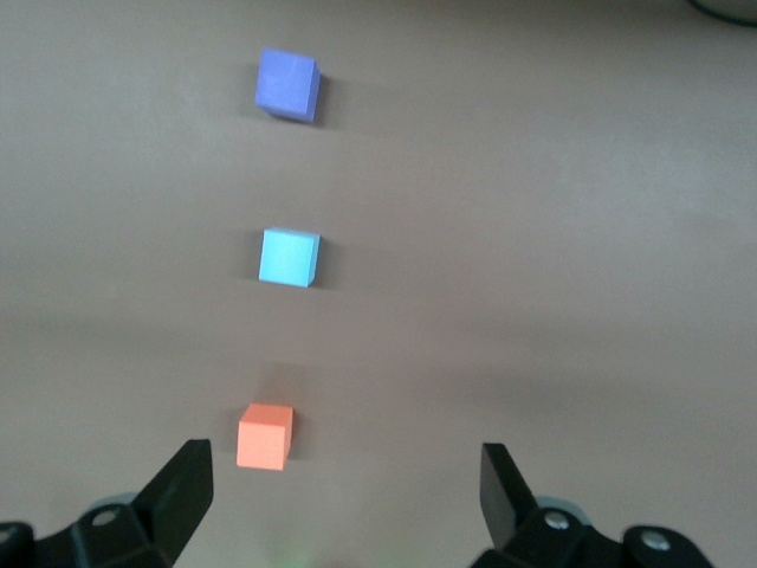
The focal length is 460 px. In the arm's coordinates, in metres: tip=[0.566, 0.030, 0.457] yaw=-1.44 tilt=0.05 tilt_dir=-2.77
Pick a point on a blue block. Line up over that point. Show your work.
Blue block: pixel (290, 251)
Spot straight below the gripper: (365, 272)
Gap right in the image ≈ -0.088 m
Gap up in the image ≈ 0.037 m
Image right, in the arm's axes = (cos(yaw), sin(yaw)) = (cos(-1.44), sin(-1.44)) = (0.130, -0.991)
Image up, in the arm's axes = (-sin(yaw), cos(yaw)) = (0.991, 0.130)
Move = gap right × image right + gap up × image up = -0.088 × (0.130, -0.991) + 0.037 × (0.991, 0.130) = (0.025, 0.092) m
New position = tip + move = (0.566, 0.030) + (0.025, 0.092) = (0.591, 0.122) m
Length of the move = √(0.025² + 0.092²) = 0.095 m
Lined up already (within 0.02 m)? 0.095 ≥ 0.02, so no
